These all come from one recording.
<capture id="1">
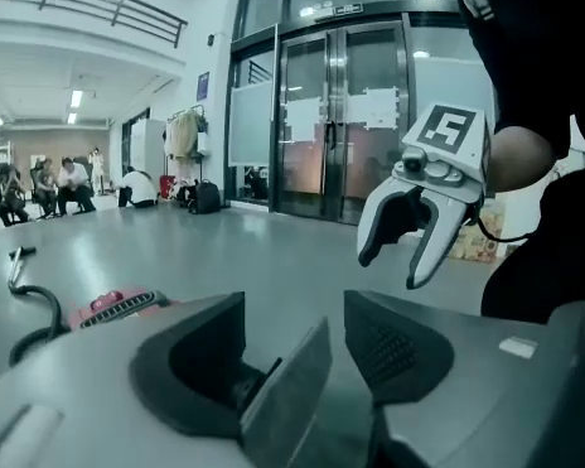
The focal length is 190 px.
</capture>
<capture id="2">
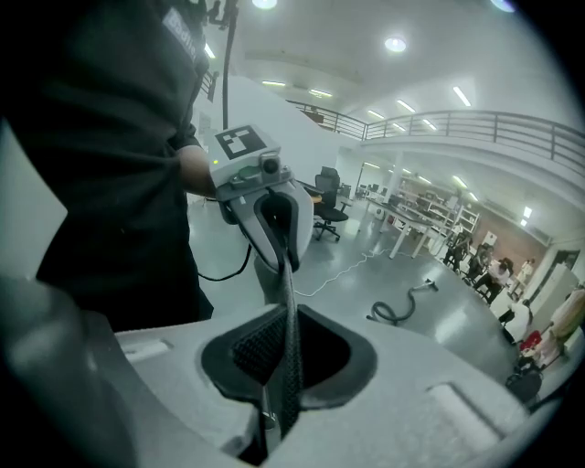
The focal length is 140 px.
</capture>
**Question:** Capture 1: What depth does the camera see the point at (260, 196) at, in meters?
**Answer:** around 2.84 m

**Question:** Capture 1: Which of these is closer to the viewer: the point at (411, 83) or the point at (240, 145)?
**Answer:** the point at (411, 83)

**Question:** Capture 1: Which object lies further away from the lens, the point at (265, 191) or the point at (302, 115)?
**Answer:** the point at (265, 191)

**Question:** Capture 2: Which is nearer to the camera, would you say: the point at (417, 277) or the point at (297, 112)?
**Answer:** the point at (417, 277)

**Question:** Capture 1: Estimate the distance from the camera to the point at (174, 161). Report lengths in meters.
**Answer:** around 2.60 m

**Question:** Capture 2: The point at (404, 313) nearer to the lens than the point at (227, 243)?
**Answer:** yes

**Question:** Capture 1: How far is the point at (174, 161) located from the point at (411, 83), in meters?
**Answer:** around 3.39 m

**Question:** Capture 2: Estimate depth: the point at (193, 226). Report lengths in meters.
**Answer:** around 2.07 m

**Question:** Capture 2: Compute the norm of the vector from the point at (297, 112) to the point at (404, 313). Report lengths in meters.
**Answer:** around 4.84 m

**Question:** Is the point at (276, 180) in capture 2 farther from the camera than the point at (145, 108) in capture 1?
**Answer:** no

